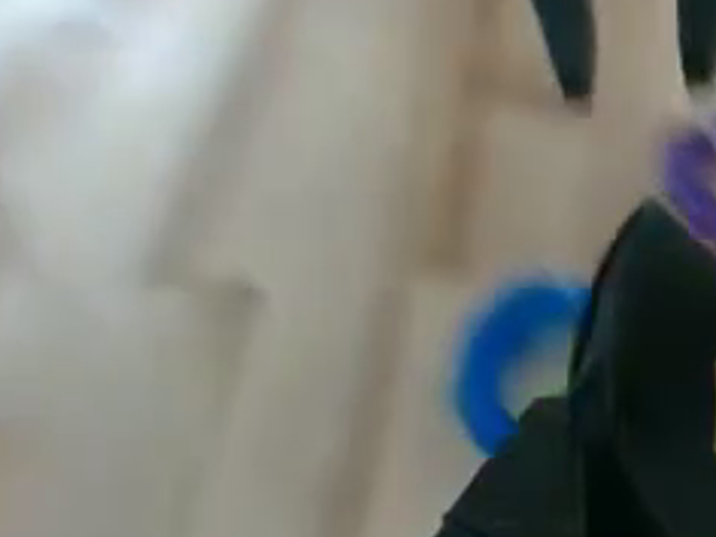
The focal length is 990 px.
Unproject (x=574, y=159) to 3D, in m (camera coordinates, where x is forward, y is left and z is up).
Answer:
(0.286, -0.064, 0.032)

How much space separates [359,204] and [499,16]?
0.10 m

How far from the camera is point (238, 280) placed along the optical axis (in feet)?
0.94

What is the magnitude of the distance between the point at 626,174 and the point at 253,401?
0.400ft

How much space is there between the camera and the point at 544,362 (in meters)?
0.24

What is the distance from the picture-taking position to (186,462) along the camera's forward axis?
0.25 meters

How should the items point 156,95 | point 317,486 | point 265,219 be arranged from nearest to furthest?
point 317,486, point 265,219, point 156,95

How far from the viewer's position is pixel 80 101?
37.2cm

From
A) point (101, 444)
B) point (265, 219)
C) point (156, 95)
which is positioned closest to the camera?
point (101, 444)

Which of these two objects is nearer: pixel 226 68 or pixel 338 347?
pixel 338 347

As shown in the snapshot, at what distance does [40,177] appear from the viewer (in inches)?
13.55

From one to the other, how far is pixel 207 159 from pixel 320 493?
5.43 inches

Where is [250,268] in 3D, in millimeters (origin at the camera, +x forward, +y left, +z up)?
(288, 30, 0)

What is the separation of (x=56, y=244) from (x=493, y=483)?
0.26 m

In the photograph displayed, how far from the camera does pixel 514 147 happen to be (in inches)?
11.65

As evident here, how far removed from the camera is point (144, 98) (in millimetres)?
362

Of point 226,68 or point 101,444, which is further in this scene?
point 226,68

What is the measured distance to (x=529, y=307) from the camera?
23.8 cm

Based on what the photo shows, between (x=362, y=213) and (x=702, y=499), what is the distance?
0.721ft

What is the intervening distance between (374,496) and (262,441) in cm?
3.4

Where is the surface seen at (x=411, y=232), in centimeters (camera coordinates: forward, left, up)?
(28.1, -1.6, 1.0)

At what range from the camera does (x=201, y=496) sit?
238 millimetres

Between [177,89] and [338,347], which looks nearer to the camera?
[338,347]
